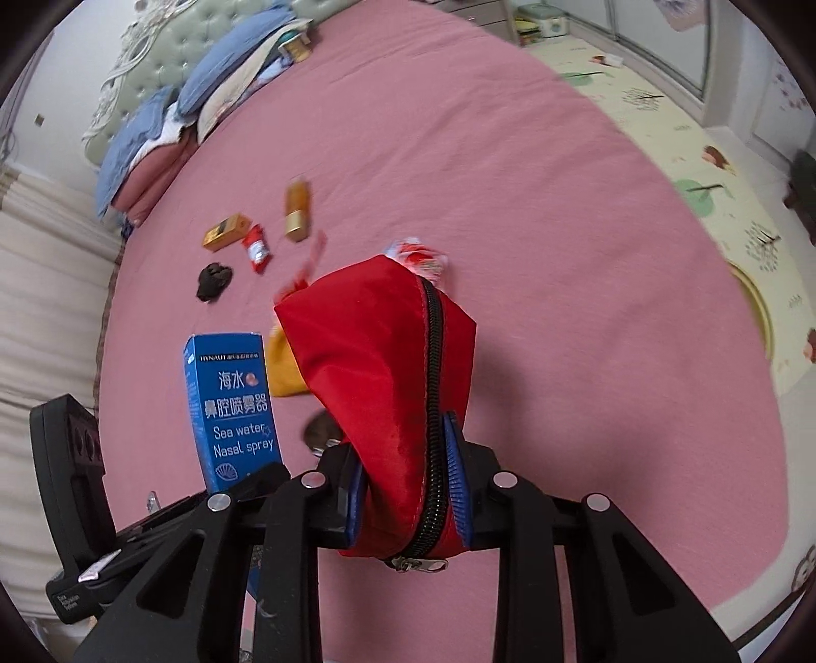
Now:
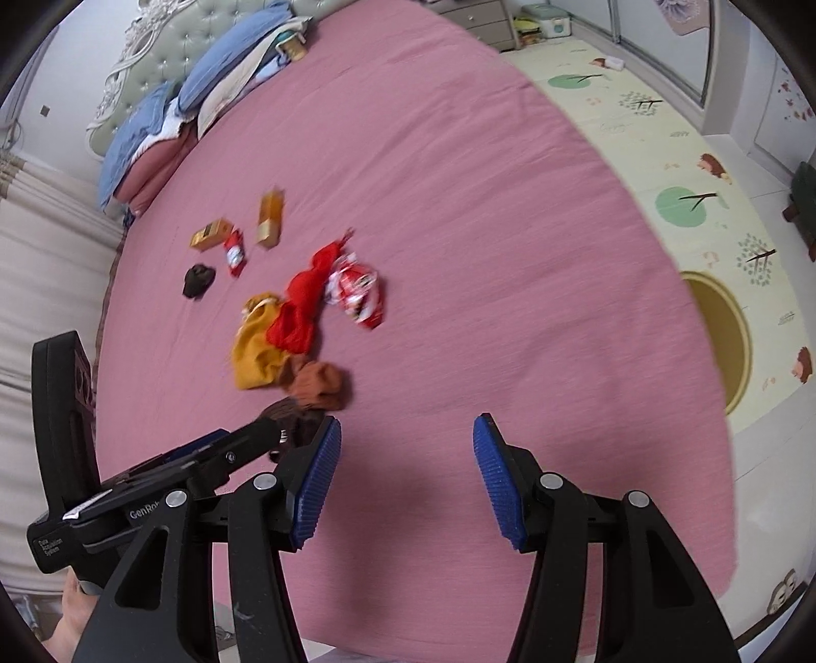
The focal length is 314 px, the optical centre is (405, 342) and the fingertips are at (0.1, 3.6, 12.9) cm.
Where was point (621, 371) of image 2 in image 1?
[693, 350]
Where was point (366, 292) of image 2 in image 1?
[437, 276]
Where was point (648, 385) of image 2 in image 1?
[716, 363]
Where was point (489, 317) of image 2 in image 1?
[571, 298]
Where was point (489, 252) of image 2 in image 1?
[560, 233]
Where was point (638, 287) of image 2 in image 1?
[697, 269]
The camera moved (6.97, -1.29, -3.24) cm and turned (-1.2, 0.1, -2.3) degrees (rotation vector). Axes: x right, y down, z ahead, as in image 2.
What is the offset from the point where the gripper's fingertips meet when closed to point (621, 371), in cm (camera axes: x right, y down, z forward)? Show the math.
Match in image 1: (693, 350)
Lens distortion: too large to triangulate
Estimated depth ≈ 22.3 cm
Right of the camera ≈ 18.7 cm
Down from the camera ≈ 2.5 cm
From the fingertips = (right, down, depth) − fingertips = (18.7, 2.5, 22.3) − (0.1, 3.6, 12.9) = (18.6, -1.1, 9.4) cm
Between the fingers? no
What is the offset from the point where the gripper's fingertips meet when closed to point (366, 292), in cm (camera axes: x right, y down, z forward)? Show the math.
Match in image 1: (437, 276)
Lens distortion: small
Without the rotation = (437, 276) rotated by (1.2, -0.1, 2.3) degrees = (439, 270)
Shift in x = 439 − 366 = 73 px
Pixels from centre = 439 − 405 = 34 px
Depth = (focal length × move right − pixels from centre × move ahead) / shift = (314 × 6.97 − 34 × (-3.24)) / 73 = (2188.58 − (-110.16)) / 73 = 2298.74 / 73 = 31.5 cm
Right of the camera = (x − centre x) × depth / focal length = (366 − 405) × 31.5 / 314 = -3.9 cm
Down from the camera = (y − centre y) × depth / focal length = (292 − 342) × 31.5 / 314 = -5.0 cm
From the fingertips = (right, down, depth) − fingertips = (-3.9, -5.0, 31.5) − (0.1, 3.6, 12.9) = (-4.0, -8.6, 18.6) cm
Between the fingers? no
